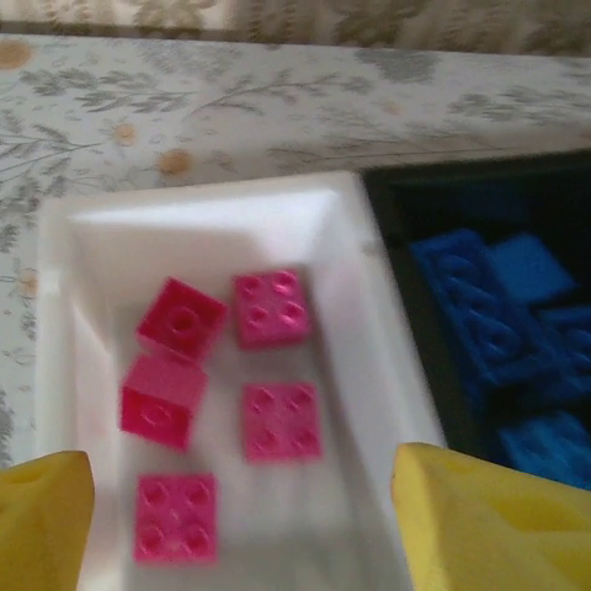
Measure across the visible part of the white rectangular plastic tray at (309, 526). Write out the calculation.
Actual size ≈ 12.2 cm
Edge pixels: (37, 381), (424, 381)
Size in pixels = 424 − 37 = 387 px
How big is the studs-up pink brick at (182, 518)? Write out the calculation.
Actual size ≈ 3.1 cm
Edge pixels: (136, 518), (216, 518)
Size in pixels = 216 − 136 = 80 px
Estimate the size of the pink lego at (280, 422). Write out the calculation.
Actual size ≈ 3.2 cm
Edge pixels: (279, 382), (282, 460)
Size in pixels = √((282 − 279)² + (460 − 382)²) = 78 px
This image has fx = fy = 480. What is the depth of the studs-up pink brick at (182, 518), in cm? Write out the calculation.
Distance from the camera = focal length × actual size ÷ size in pixels = 480 × 3.1 ÷ 80 = 18.6 cm
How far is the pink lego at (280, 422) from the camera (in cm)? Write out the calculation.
Distance from the camera = focal length × actual size ÷ size in pixels = 480 × 3.2 ÷ 78 = 19.7 cm
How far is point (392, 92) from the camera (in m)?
0.32
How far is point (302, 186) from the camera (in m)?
0.18
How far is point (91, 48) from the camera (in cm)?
32.0
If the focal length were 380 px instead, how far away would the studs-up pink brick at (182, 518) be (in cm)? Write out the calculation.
Distance from the camera = focal length × actual size ÷ size in pixels = 380 × 3.1 ÷ 80 = 14.7 cm
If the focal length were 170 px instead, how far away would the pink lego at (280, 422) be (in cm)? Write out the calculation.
Distance from the camera = focal length × actual size ÷ size in pixels = 170 × 3.2 ÷ 78 = 7.0 cm
